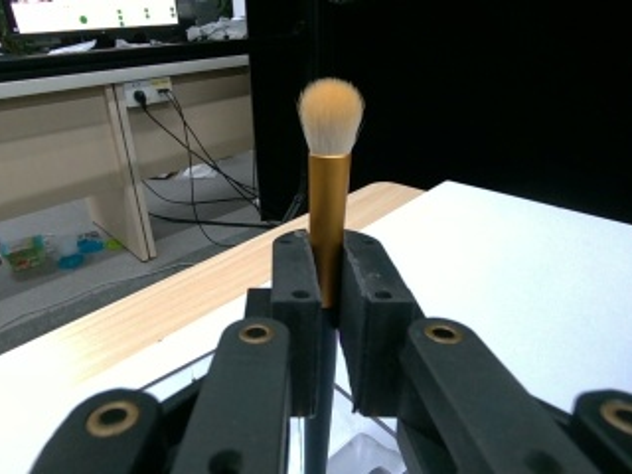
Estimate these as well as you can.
Operator: In the actual world, the gold-handled brush at pixel (328,212) is how far from pixel (364,81)?
[a] 1.23 metres
[b] 0.70 metres
Robot: [a] 1.23 metres
Operator: distance from pixel (297,129) to pixel (617,174)?
[a] 5.06 metres
[b] 1.54 metres
[c] 2.79 metres
[d] 0.85 metres
Robot: [d] 0.85 metres
Operator: Depth to the gold-handled brush at pixel (328,212), please.
[a] 0.21 metres
[b] 1.01 metres
[c] 0.10 metres
[d] 0.46 metres
Robot: [c] 0.10 metres
Operator: Report the depth value at pixel (257,166).
[a] 0.25 metres
[b] 0.79 metres
[c] 1.40 metres
[d] 0.44 metres
Robot: [c] 1.40 metres
Operator: Camera distance of pixel (309,356)?
[a] 0.17 metres
[b] 0.08 metres
[c] 0.36 metres
Robot: [b] 0.08 metres
Operator: Looking at this photo, is pixel (617,174) or pixel (186,131) farther from where the picture was taken?
[a] pixel (617,174)
[b] pixel (186,131)
Robot: [b] pixel (186,131)
